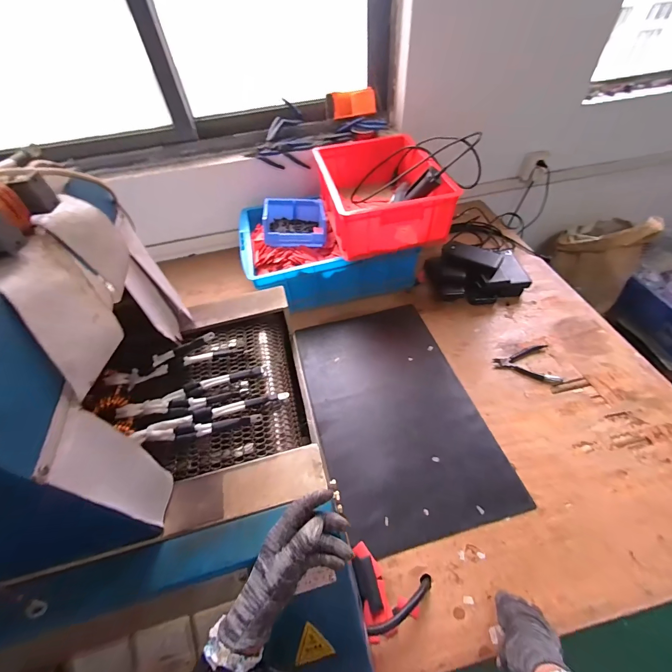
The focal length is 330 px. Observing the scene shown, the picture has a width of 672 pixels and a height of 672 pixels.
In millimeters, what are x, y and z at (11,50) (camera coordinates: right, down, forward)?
(-936, -824, 939)

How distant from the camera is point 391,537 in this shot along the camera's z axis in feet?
1.935

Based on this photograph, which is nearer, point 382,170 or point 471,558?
point 471,558

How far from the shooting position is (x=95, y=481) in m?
0.318

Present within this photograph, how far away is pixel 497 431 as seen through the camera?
2.331ft

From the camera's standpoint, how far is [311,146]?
3.227ft

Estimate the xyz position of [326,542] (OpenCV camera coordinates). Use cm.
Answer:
(-1.2, 24.6, 38.9)

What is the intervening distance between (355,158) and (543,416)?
865 millimetres

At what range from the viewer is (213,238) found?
3.816ft

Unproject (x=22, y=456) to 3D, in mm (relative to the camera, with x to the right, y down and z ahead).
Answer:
(-243, 93, 252)

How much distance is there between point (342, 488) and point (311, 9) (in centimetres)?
123.2

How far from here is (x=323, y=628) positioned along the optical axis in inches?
15.38

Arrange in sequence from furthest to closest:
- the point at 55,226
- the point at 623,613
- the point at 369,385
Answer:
1. the point at 369,385
2. the point at 623,613
3. the point at 55,226

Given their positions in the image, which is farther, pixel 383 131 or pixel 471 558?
pixel 383 131

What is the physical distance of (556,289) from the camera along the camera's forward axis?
37.62 inches

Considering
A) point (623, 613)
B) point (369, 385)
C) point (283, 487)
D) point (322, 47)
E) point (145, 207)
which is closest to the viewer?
point (283, 487)

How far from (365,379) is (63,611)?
0.632 metres

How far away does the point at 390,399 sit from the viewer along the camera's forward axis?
0.783m

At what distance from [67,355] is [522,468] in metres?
0.756

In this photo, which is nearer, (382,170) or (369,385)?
(369,385)

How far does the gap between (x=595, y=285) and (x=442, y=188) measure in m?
1.025

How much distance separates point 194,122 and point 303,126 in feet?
1.058

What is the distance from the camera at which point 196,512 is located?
0.438 meters
